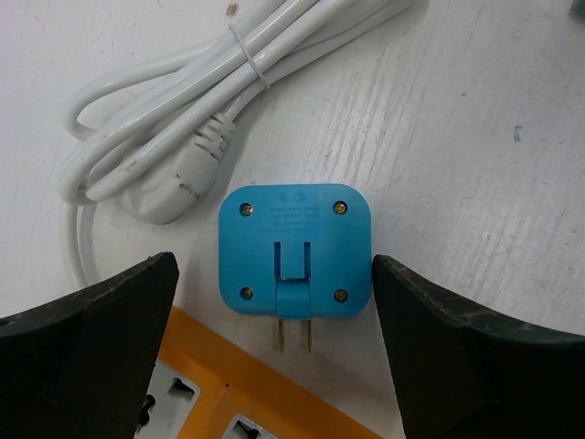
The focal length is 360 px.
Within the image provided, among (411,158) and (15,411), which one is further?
(411,158)

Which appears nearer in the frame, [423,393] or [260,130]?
[423,393]

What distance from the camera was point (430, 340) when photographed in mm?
88

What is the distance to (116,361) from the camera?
3.98 inches

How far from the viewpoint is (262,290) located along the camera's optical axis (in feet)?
0.495

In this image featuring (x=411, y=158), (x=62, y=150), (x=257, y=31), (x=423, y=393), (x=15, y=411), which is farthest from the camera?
(x=62, y=150)

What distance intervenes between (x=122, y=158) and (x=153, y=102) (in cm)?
2.5

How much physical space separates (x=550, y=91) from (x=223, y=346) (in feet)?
0.586

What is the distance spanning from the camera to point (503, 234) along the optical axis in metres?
0.151

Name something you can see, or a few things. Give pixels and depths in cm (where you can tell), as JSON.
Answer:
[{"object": "bundled white cable", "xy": [184, 120]}, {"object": "orange power strip", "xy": [229, 394], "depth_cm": 13.9}, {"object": "blue plug", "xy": [294, 261], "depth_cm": 15.0}]

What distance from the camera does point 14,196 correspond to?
192mm

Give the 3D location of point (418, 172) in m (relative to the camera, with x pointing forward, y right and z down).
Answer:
(0.157, 0.058, -0.022)

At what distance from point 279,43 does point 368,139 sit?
0.183 ft

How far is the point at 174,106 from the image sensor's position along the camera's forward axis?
0.136m

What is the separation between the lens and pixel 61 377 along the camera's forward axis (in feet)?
0.253

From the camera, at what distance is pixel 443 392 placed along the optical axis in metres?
0.081

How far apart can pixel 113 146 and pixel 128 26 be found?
0.279 ft

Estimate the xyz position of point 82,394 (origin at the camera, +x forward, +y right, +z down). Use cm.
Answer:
(8.5, -4.9, 4.1)
